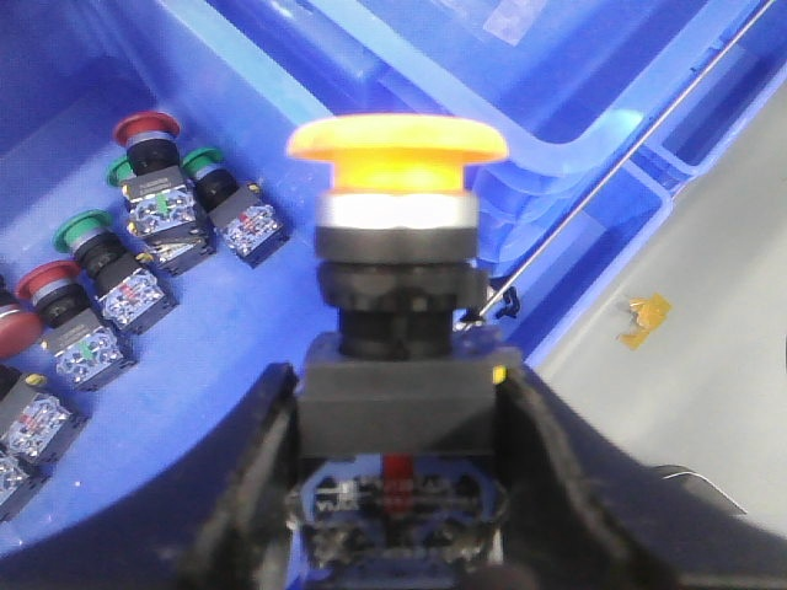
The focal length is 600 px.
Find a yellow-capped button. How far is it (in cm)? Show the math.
Position in the image: (378, 153)
Opposite edges: (288, 153), (507, 153)
Apparent size = 507 - 288 = 219 px
Actual size: about 3.7 cm
Depth = focal length * actual size / apparent size = 600 * 3.7 / 219 = 10.1 cm
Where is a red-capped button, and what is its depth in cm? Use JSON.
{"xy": [143, 122], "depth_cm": 36.4}
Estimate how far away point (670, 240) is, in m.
1.281
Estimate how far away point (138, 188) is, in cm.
35.3
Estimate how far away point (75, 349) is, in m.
0.356
